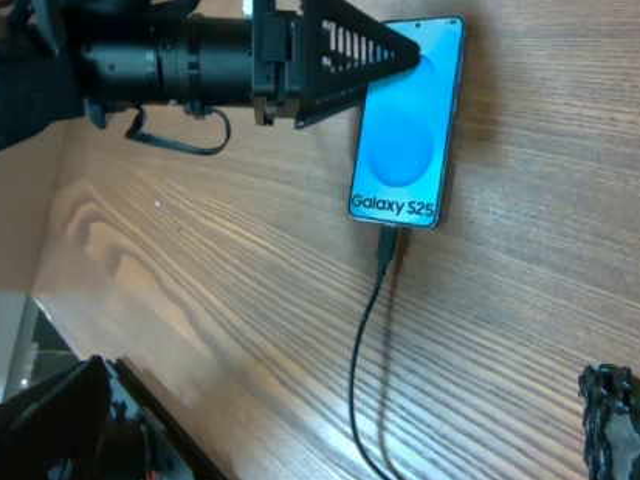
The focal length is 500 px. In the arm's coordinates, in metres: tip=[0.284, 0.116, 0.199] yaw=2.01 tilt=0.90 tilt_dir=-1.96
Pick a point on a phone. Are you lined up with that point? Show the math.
Phone: at (403, 149)
Going straight down, the gripper lands at: (622, 334)
Error right in the picture ≈ -0.128 m
Error up in the picture ≈ 0.120 m
Picture right, in the arm's axes = (cos(yaw), sin(yaw)) = (cos(2.01), sin(2.01)) = (-0.425, 0.905)
Picture up, in the arm's axes = (-sin(yaw), cos(yaw)) = (-0.905, -0.425)
Move = error right × picture right + error up × picture up = -0.128 × (-0.425, 0.905) + 0.120 × (-0.905, -0.425) = (-0.054, -0.167) m
Target = tip + move = (0.284, 0.116) + (-0.054, -0.167) = (0.230, -0.051) m
Distance to move = √((-0.054)² + (-0.167)²) = 0.176 m
Lined up (within 0.02 m)? 0.176 ≥ 0.02, so no
